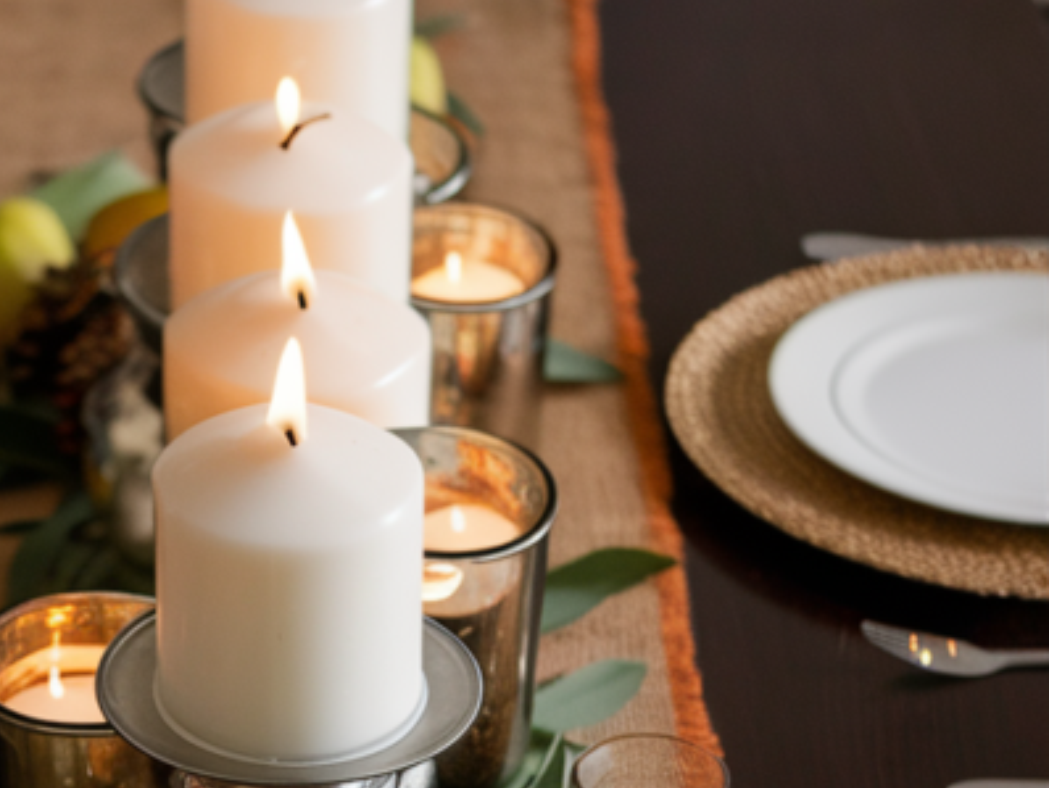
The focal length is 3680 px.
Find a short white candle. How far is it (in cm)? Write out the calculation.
Pixel: (288, 581)
Endpoints: (288, 349), (293, 760)
Size in pixels = sqrt((293 - 288)^2 + (760 - 349)^2) = 411 px
Physical size ≈ 10.9 cm
Distance = focal length * physical size / size in pixels = 3680 * 10.9 / 411 = 97.6 cm
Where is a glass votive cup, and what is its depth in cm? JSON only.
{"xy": [486, 586], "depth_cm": 115.6}
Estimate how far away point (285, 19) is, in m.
1.262
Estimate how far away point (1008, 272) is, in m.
1.548
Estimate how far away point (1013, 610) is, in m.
1.341
